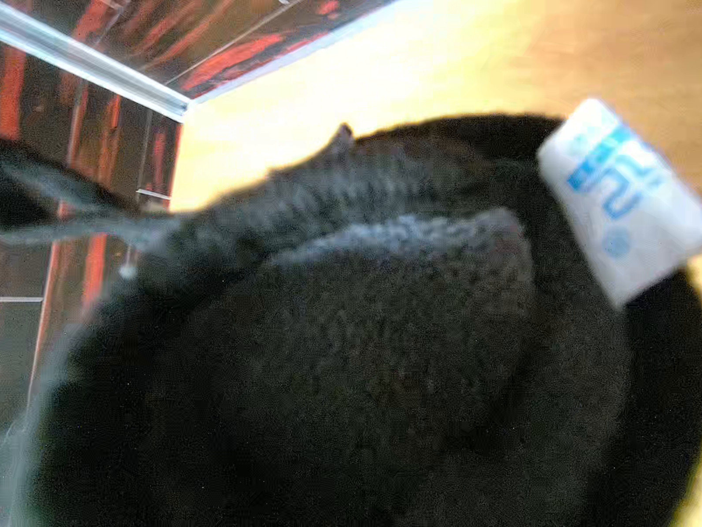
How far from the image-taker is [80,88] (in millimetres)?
587

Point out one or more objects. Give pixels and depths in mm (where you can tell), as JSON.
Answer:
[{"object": "rag", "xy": [352, 342]}, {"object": "white tag", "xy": [625, 201], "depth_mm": 57}]

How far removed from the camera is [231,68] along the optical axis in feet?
1.738

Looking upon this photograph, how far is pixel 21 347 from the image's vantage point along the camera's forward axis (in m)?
0.578

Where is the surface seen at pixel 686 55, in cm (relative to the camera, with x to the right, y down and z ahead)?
(19.7, -11.4, 16.1)

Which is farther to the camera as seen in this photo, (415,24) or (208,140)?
(208,140)

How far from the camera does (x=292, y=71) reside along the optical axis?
0.413m

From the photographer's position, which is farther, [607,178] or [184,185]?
[184,185]

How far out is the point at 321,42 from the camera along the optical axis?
385 millimetres

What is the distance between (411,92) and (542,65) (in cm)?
11.3

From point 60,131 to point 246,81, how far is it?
37.5 cm

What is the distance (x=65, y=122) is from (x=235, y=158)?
0.366 meters

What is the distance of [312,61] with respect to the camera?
0.389 m

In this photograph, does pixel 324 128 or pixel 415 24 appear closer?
pixel 415 24

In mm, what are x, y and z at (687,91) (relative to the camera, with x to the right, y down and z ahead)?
(195, -93, 159)

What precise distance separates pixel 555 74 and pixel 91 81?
78.4 centimetres

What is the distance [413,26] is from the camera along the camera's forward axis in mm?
293

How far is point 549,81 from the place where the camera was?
0.677 feet
